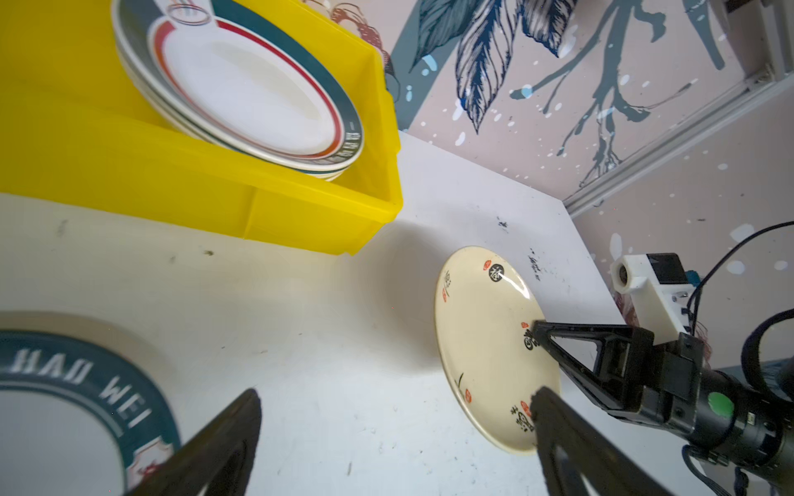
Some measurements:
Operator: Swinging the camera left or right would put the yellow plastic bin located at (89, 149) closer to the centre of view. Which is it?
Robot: left
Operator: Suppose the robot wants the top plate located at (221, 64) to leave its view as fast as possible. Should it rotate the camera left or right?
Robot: right
